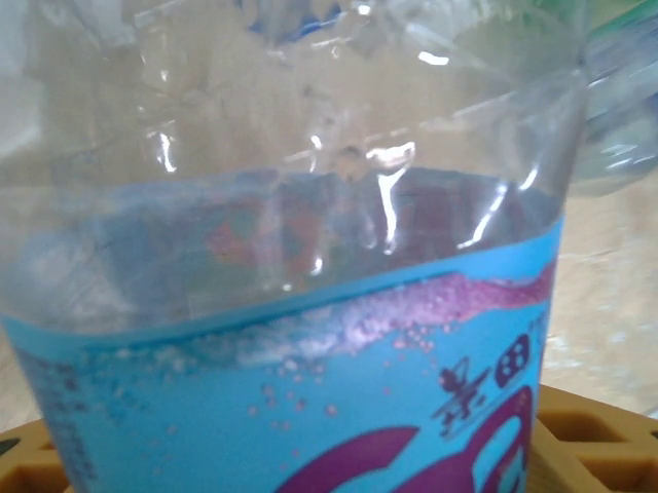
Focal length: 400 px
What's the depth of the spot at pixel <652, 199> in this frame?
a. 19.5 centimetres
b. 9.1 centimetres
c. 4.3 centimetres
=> a.
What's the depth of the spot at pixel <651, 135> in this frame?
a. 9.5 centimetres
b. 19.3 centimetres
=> b.
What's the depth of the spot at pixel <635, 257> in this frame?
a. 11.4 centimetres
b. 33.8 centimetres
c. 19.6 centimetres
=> c.
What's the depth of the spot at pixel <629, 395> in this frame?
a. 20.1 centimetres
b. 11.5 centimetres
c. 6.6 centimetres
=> a.
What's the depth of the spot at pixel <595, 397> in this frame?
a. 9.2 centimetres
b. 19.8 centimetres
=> b.
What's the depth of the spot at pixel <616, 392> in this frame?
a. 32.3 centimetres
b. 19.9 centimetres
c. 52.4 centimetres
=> b.
